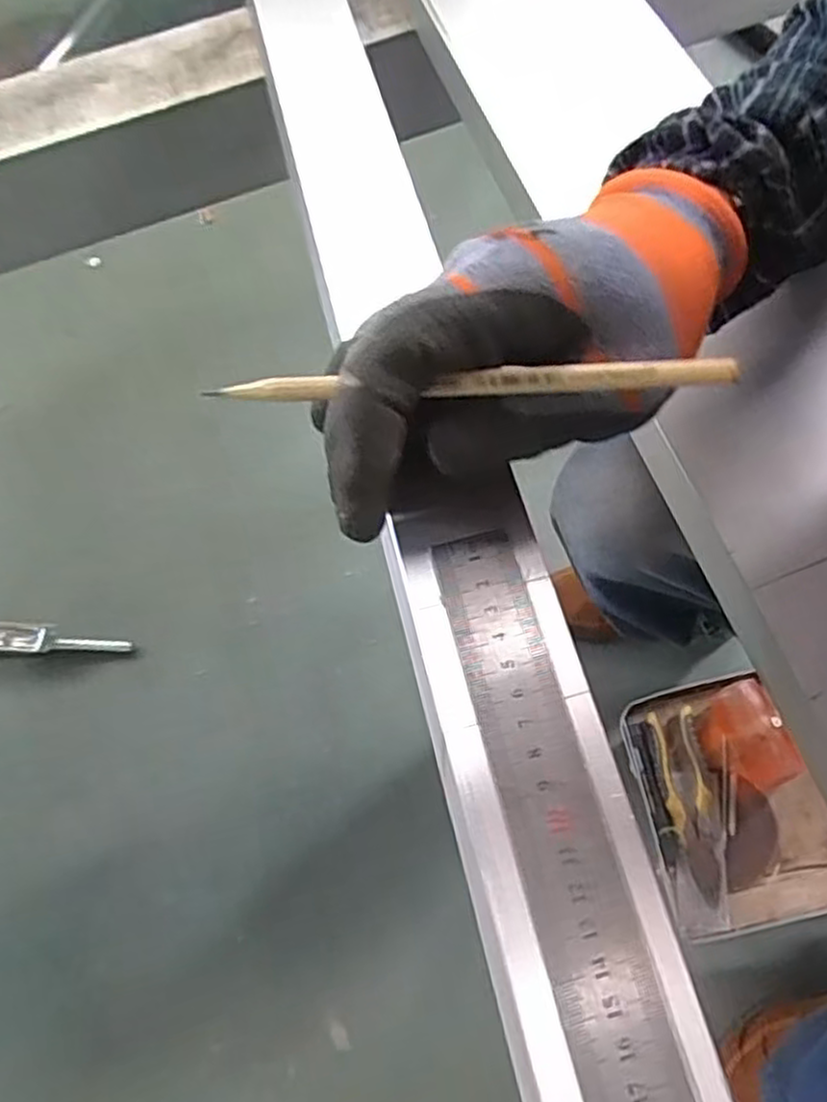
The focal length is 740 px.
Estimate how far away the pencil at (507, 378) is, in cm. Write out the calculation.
Edges: (207, 395), (741, 371)
Real size across the line of sight: about 16.7 cm
Size in pixels = sqrt((741 - 207)^2 + (395 - 371)^2) = 535 px
Depth = focal length * real size / size in pixels = 740 * 16.7 / 535 = 23.1 cm
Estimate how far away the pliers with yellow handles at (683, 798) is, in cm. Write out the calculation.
Edges: (681, 708), (699, 902)
Real size across the line of sight: about 20.6 cm
Size in pixels = sqrt((699 - 681)^2 + (902 - 708)^2) = 195 px
Depth = focal length * real size / size in pixels = 740 * 20.6 / 195 = 78.2 cm
